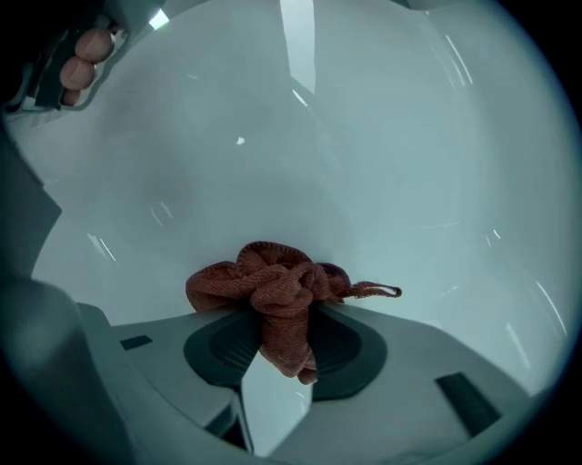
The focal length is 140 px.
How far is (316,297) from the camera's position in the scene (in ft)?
0.31

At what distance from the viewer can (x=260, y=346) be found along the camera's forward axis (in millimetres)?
92

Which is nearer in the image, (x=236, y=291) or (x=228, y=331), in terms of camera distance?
(x=228, y=331)

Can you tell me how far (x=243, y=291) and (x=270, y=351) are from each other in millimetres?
56

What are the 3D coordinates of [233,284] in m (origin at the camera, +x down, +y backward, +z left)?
(0.036, -0.087, 0.039)

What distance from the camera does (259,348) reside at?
0.09m

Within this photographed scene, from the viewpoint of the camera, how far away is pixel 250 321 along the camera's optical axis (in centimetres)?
8.1

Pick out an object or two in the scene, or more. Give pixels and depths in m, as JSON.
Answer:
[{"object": "bunched red cloth", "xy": [272, 278], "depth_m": 0.086}]

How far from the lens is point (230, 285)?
0.09m

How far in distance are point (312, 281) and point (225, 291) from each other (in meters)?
0.06

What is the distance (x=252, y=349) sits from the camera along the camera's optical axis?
0.08m

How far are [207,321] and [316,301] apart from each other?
72mm

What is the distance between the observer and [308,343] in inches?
3.52

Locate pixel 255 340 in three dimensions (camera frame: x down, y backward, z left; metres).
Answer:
(0.082, -0.087, 0.026)

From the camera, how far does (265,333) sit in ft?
0.29
